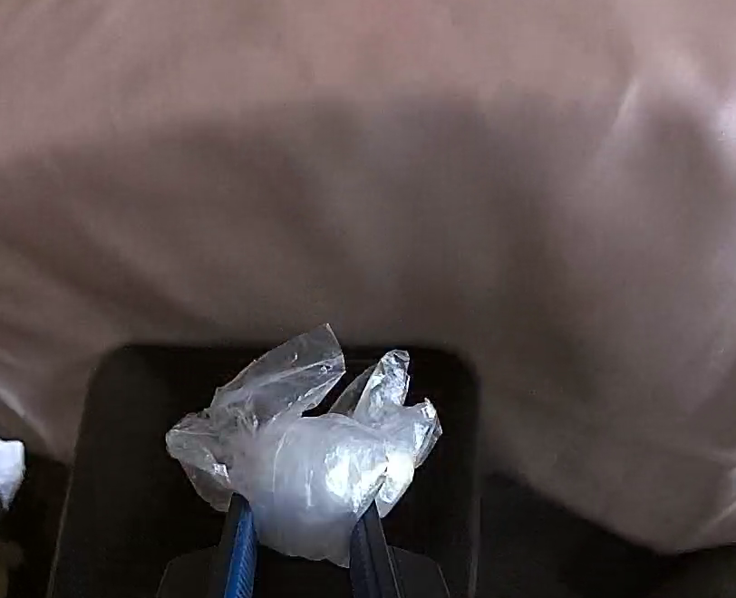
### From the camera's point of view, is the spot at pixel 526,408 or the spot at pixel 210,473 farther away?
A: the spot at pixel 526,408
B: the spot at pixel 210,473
A

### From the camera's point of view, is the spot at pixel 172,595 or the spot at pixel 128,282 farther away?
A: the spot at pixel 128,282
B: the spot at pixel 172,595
A

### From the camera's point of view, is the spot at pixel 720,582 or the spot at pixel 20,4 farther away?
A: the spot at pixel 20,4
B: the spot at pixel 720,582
B

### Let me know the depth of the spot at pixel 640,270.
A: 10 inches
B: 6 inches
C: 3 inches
B

